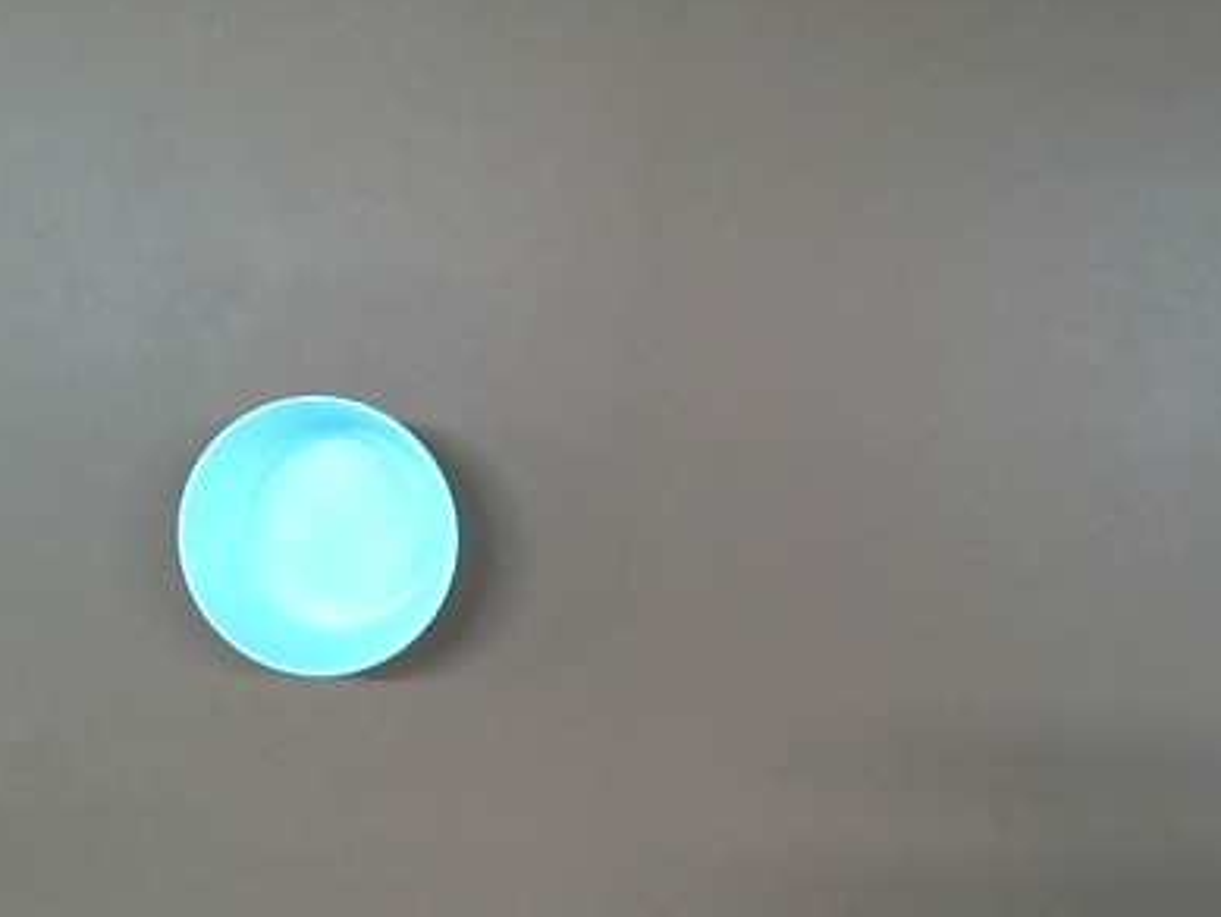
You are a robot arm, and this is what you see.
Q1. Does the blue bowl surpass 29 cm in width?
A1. nope

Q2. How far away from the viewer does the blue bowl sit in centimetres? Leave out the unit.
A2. 55.8

